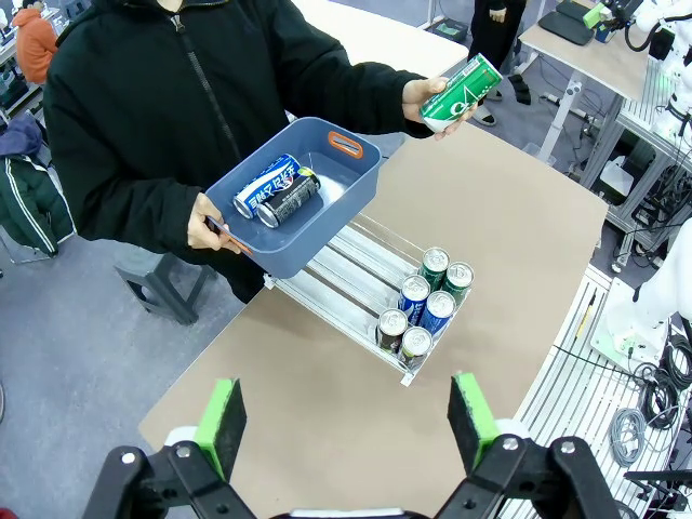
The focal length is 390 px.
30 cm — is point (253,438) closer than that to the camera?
No
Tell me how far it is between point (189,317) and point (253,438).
About 116.7 cm
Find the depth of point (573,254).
About 86.5 cm
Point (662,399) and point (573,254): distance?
About 50.2 cm
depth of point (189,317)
About 171.4 cm
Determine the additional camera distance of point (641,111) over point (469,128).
About 28.6 cm
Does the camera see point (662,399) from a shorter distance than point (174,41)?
No
